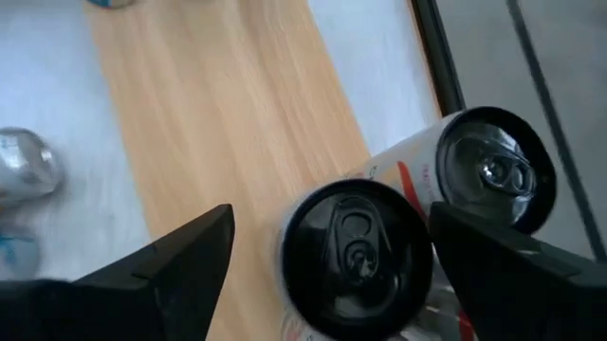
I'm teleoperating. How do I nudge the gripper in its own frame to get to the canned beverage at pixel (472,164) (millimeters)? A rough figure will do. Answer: right: 57; up: 15; forward: 19
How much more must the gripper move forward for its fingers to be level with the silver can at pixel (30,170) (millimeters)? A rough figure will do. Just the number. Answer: 113
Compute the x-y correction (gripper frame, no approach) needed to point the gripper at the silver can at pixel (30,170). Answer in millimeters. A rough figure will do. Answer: left: 210; down: 23
